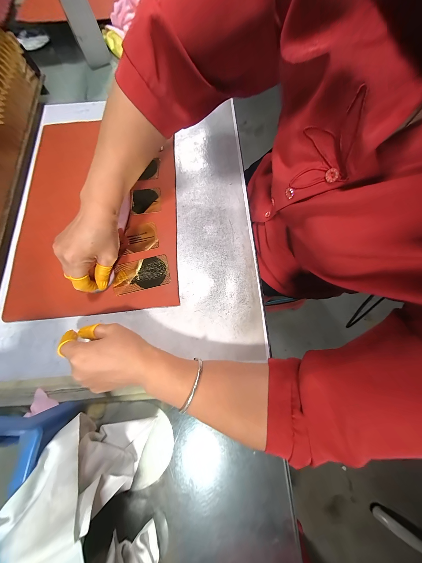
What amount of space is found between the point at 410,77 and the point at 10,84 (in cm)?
56.6

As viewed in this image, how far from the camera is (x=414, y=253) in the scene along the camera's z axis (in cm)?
12.3

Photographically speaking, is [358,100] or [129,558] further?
[129,558]

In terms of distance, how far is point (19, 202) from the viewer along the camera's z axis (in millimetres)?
325

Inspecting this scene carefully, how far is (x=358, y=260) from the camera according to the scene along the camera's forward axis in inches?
6.31

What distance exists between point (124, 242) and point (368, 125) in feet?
0.989

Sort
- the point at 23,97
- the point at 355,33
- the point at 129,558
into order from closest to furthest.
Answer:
1. the point at 355,33
2. the point at 129,558
3. the point at 23,97

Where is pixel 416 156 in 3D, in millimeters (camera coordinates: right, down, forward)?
(141, -86, 126)

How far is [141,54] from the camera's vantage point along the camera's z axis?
0.601 ft

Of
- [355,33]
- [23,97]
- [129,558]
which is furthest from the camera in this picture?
[23,97]

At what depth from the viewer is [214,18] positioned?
16.1 centimetres

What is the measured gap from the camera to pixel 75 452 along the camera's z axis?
176 millimetres

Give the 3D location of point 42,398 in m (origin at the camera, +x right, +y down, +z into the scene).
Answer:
(-0.223, 0.155, 0.243)

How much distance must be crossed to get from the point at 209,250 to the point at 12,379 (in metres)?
0.330

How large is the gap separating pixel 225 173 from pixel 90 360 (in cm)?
35.5

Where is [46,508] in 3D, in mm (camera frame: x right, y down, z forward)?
(-132, 182, 147)

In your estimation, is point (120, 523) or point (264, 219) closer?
point (120, 523)

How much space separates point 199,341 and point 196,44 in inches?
12.66

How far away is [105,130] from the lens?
0.701 ft

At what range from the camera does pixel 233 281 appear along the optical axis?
0.282 meters

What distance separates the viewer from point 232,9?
15.3 cm

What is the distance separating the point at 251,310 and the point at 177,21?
312 millimetres

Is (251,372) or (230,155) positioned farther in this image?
(230,155)
